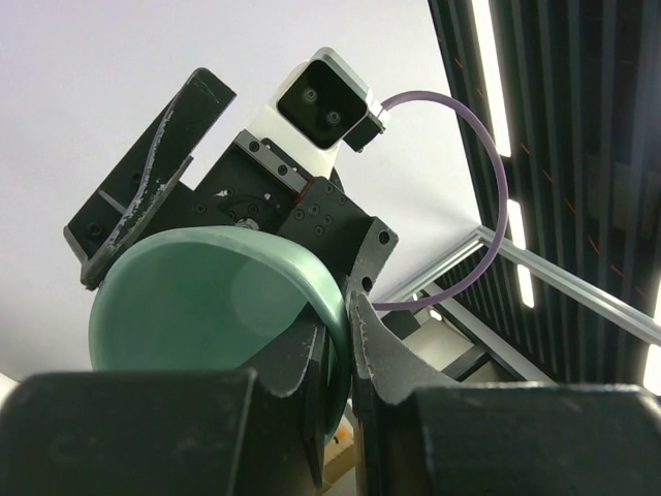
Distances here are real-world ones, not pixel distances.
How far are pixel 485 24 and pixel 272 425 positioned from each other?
2524 millimetres

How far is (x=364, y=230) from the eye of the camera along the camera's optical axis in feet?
0.809

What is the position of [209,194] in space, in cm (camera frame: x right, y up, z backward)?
(-7.2, 3.0, -22.8)

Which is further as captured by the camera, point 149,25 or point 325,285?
point 149,25

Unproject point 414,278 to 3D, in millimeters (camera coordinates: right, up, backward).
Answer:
(197, -74, -1007)

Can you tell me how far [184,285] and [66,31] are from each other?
0.555m

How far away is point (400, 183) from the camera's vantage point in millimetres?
859

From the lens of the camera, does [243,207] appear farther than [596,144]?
No

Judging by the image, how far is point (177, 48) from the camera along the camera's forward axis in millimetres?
578

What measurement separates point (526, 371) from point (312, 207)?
4.564 metres

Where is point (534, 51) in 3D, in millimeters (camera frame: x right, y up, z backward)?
(1026, 1019, -2059)

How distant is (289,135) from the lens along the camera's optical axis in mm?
242

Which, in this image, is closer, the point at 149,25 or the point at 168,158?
the point at 168,158

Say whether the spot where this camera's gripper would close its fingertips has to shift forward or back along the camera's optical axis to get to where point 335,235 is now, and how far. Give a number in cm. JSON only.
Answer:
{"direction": "forward", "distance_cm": 9.0}

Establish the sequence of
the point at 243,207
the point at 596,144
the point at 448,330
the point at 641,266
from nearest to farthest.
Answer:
the point at 243,207 → the point at 596,144 → the point at 641,266 → the point at 448,330

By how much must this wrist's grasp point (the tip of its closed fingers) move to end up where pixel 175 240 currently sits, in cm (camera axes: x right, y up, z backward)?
(-4.9, 2.2, 2.9)

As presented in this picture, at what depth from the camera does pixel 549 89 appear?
2042 mm

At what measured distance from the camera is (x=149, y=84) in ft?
1.921

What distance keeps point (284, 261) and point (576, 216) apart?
2797 millimetres

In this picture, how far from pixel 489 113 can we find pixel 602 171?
0.761 m

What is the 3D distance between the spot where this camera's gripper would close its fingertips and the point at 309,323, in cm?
4.2

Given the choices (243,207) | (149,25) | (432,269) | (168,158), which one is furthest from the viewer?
(432,269)

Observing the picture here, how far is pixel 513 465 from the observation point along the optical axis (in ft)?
0.095

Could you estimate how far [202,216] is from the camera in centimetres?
21.2

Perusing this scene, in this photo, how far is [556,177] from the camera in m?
2.400

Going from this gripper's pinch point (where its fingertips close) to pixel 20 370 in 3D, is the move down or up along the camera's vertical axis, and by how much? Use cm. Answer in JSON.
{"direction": "down", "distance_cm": 19.5}

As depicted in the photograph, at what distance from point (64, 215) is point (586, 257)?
2894 millimetres
